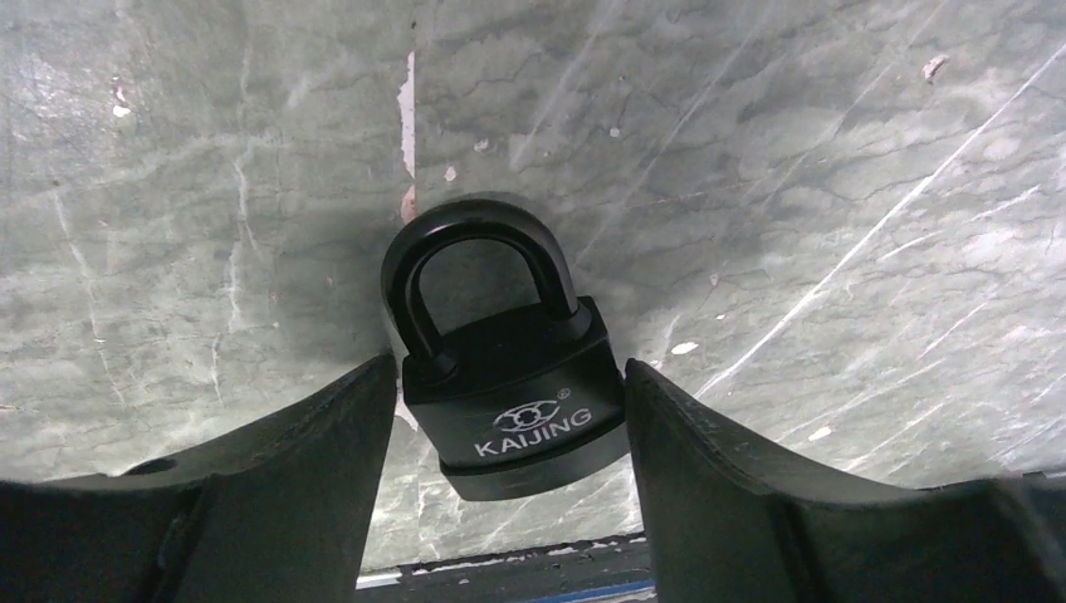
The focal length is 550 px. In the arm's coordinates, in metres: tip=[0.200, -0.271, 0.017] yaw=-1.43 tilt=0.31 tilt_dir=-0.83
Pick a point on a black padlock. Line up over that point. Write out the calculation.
Black padlock: pixel (528, 421)
Spot straight below the gripper: (509, 368)
Error right in the picture ≈ 0.000 m
Error up in the picture ≈ 0.001 m
Picture right, in the arm's axes = (cos(yaw), sin(yaw)) = (cos(-1.43), sin(-1.43)) = (0.140, -0.990)
Picture up, in the arm's axes = (-sin(yaw), cos(yaw)) = (0.990, 0.140)
Move = error right × picture right + error up × picture up = 0.000 × (0.140, -0.990) + 0.001 × (0.990, 0.140) = (0.001, 0.000) m
New position = tip + move = (0.200, -0.271) + (0.001, 0.000) = (0.201, -0.271) m
Length of the move = √(0.001² + 0.000²) = 0.001 m
Lined up to begin with (within 0.02 m)? 0.001 < 0.02, so yes
